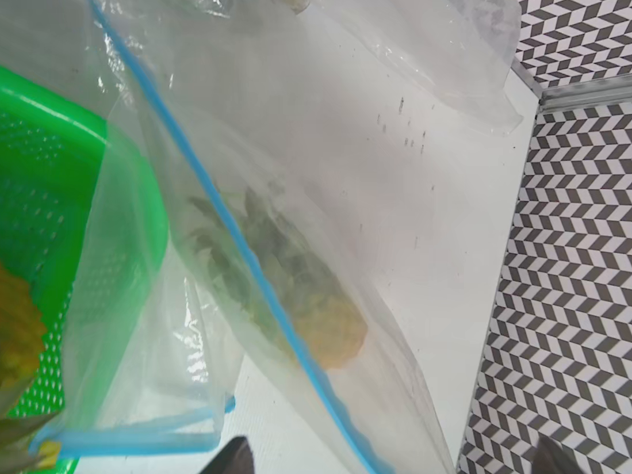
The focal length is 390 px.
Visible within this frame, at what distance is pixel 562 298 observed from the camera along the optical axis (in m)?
0.617

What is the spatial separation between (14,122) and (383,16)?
0.367 meters

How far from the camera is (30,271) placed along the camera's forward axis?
313mm

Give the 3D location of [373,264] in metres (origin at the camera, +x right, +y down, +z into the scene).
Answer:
(0.078, 0.033, 0.490)

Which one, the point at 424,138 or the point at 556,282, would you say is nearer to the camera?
the point at 424,138

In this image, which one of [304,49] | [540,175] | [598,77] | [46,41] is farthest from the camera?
[540,175]

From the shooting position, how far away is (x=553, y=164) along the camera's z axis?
66.4cm

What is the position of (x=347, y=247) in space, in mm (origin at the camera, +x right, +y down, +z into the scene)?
(42, 12, 463)

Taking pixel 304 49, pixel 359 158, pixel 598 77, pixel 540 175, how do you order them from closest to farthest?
pixel 304 49
pixel 359 158
pixel 598 77
pixel 540 175

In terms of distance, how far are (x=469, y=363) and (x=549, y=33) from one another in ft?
1.686

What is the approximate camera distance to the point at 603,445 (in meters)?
0.534

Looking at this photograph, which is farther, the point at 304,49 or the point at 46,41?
the point at 304,49

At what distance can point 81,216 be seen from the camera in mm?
326

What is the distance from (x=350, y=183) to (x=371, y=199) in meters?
0.037

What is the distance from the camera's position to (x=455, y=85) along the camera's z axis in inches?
19.97

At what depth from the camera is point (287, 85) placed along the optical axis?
40.8 centimetres

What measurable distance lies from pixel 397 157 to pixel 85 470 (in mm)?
430

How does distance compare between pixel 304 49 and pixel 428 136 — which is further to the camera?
pixel 428 136

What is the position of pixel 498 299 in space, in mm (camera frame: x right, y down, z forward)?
(359, 114, 712)

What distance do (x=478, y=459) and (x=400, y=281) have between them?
1.368ft

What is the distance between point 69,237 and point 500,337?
679mm

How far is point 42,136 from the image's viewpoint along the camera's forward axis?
258 millimetres

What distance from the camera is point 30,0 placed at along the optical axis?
297 millimetres
